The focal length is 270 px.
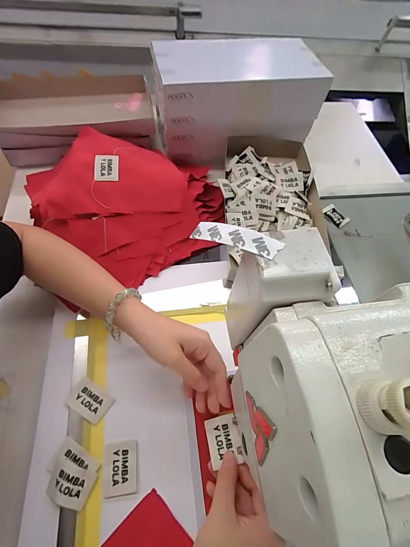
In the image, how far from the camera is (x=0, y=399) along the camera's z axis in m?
0.345

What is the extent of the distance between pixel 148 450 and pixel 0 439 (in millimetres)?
181

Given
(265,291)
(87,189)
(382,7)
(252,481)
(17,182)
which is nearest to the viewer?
(265,291)

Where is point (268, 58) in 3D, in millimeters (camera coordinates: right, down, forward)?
(138, -465, 582)

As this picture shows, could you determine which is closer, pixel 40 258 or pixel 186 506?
pixel 186 506

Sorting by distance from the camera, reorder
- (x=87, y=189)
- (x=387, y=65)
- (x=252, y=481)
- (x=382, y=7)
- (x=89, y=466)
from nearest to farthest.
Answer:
(x=252, y=481) → (x=89, y=466) → (x=87, y=189) → (x=387, y=65) → (x=382, y=7)

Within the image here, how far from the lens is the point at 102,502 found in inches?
11.33

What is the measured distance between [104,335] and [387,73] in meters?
1.393

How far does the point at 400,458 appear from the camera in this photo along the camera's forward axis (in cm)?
10.2

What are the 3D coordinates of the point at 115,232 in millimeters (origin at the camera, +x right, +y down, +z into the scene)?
(-135, -62, 404)

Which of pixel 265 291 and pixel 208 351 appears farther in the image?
pixel 208 351

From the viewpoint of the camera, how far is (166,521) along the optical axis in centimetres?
28.5

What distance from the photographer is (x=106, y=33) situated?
2.811 ft

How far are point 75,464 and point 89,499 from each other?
3.7 centimetres

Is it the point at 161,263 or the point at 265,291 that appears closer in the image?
the point at 265,291

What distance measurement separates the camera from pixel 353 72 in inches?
42.49

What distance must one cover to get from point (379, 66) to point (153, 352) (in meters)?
1.390

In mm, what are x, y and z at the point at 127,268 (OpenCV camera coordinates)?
(-119, -8, 412)

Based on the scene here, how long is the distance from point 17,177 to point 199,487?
23.45 inches

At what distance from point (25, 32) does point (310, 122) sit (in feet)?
2.880

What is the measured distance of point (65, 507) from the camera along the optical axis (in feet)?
0.911

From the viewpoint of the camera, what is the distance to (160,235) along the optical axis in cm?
42.1

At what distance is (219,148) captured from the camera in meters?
0.556
